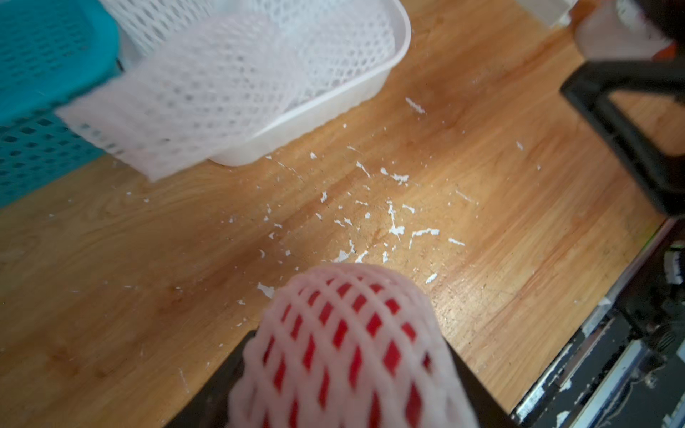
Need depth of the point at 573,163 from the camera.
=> about 295 mm
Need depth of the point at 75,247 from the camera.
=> about 213 mm
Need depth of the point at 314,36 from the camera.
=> about 201 mm
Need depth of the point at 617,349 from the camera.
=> about 255 mm
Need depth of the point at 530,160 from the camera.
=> about 289 mm
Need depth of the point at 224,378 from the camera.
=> about 69 mm
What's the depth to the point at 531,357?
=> about 242 mm
